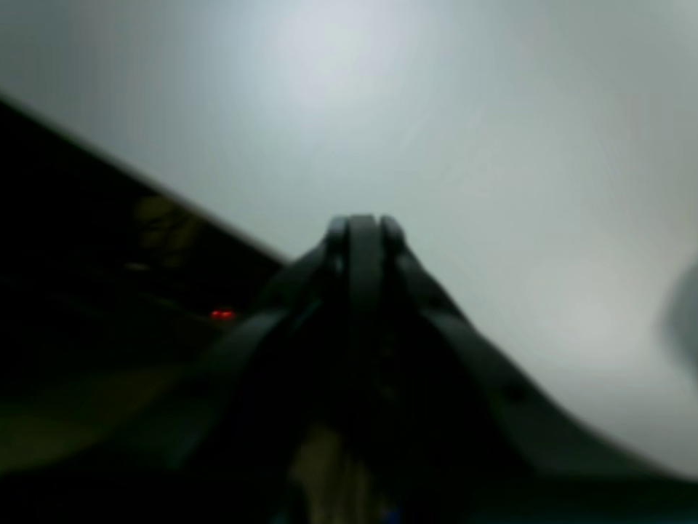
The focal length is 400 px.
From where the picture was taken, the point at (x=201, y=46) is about 15.9 cm away.
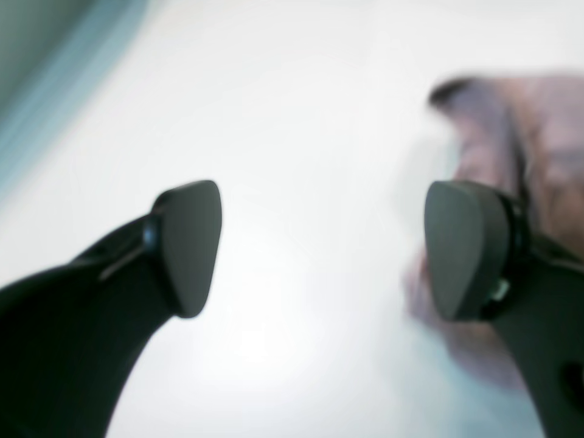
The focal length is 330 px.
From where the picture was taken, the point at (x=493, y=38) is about 24.5 cm away.
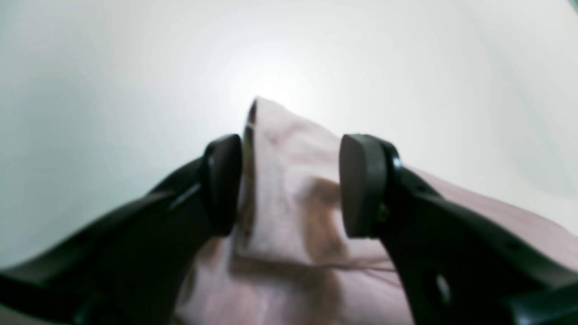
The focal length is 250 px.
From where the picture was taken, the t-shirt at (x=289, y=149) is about 14.0 cm away.
